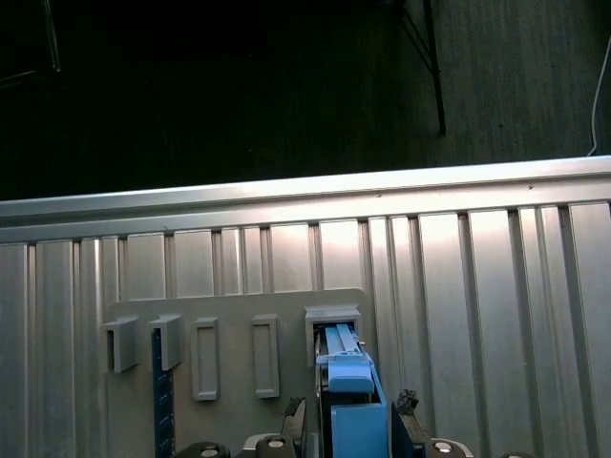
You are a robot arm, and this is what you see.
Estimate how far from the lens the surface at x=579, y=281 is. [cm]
About 29.4 cm.

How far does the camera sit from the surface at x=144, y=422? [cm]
About 28.9 cm.

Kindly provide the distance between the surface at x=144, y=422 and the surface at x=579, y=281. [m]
About 0.356 m.

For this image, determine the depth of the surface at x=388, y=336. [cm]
About 29.6 cm.

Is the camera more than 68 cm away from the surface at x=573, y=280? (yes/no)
No.

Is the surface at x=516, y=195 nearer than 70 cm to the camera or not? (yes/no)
Yes.

